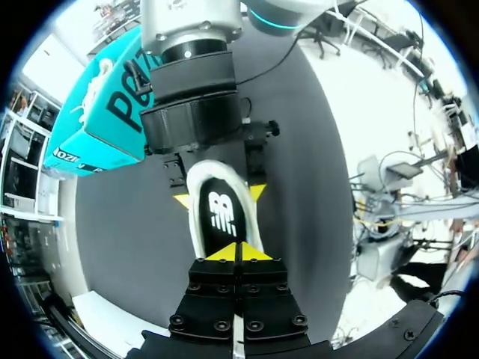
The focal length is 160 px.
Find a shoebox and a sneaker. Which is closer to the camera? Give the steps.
Shoebox: pixel (108, 141), depth ≈ 17.3 cm
Sneaker: pixel (221, 216), depth ≈ 20.1 cm
Comparison: 17.3 < 20.1
Closer: shoebox
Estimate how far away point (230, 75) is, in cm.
9.9
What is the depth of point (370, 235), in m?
0.736
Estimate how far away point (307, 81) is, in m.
0.280
